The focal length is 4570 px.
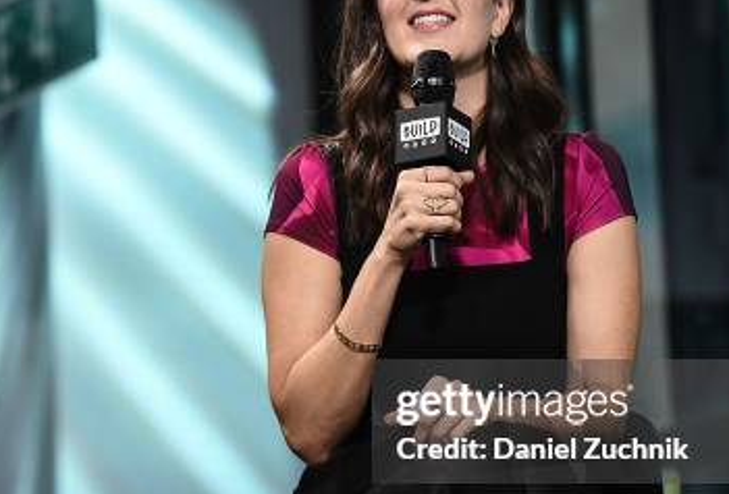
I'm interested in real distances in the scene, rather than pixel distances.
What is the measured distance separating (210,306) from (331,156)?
7.58 m

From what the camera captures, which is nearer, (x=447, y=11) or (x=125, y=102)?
(x=447, y=11)

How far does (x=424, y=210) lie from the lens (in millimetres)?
4526

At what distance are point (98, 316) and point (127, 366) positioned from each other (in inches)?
6.4

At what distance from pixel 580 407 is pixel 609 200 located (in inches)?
17.9

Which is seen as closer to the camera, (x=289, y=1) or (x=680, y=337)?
(x=680, y=337)

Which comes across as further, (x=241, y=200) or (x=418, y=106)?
(x=241, y=200)

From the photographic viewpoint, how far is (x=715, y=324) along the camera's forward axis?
10.8 m

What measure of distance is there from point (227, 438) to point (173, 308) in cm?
41

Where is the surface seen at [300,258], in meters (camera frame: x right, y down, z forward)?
(-0.07, 0.01, 5.00)

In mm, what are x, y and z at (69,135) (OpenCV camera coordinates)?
(-803, -303, 12424)

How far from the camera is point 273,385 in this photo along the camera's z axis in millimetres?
4889

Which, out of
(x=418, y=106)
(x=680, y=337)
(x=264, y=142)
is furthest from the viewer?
(x=264, y=142)

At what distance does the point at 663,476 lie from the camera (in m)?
4.94

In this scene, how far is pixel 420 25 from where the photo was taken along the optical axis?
16.4 ft

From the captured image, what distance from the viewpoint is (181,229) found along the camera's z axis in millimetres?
12680

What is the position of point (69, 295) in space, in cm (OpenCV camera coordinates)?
(-80, 13, 1240)

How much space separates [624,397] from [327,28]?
8.74 meters

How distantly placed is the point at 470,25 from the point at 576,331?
1.26 feet

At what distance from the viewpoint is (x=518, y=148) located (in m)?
5.00

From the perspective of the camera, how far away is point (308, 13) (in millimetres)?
13387

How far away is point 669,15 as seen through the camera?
1102cm

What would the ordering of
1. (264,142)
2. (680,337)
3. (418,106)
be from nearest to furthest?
(418,106) → (680,337) → (264,142)
